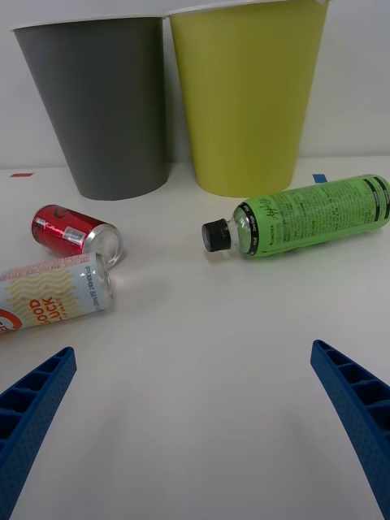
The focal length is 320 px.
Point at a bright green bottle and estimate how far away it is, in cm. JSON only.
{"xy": [305, 215], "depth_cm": 31.4}
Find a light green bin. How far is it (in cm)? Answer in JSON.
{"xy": [244, 98], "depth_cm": 38.6}
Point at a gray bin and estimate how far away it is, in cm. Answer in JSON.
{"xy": [106, 106], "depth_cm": 42.0}
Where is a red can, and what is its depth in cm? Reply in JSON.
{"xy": [75, 233], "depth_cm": 33.0}
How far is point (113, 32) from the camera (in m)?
0.37
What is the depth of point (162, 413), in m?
0.21
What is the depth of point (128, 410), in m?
0.22
